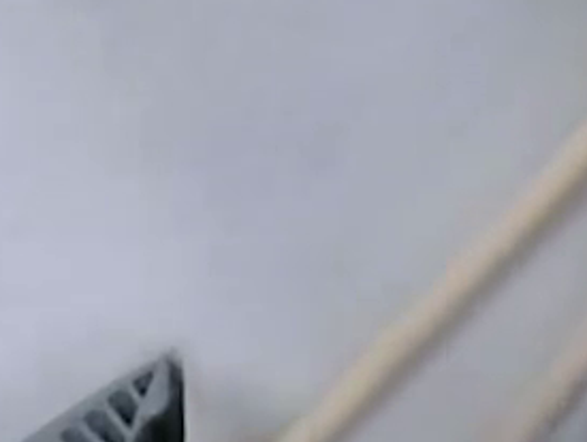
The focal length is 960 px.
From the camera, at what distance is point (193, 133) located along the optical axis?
132mm

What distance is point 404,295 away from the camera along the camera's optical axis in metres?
0.138

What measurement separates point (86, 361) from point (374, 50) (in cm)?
6.2

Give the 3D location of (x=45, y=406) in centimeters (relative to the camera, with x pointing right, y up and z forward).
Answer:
(-3.7, -2.8, 14.4)

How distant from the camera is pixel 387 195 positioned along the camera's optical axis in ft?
0.439

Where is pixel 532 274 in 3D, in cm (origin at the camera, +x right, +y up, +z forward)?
(3.3, -0.7, 13.6)

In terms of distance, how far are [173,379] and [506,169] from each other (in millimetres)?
53

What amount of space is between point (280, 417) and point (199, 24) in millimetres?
59

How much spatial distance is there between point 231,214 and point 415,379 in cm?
3.6

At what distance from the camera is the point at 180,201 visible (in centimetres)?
13.5

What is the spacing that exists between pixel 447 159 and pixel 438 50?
0.015m

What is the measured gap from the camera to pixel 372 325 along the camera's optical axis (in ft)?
0.457

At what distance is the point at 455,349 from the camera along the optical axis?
5.51 inches

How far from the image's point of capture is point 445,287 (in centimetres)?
13.7

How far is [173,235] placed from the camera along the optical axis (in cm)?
13.6

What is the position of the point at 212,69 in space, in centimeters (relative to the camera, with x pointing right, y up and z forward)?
(-1.1, 2.0, 12.9)

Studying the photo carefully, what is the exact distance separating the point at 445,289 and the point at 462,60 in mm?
32

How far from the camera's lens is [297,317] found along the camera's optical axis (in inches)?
5.47
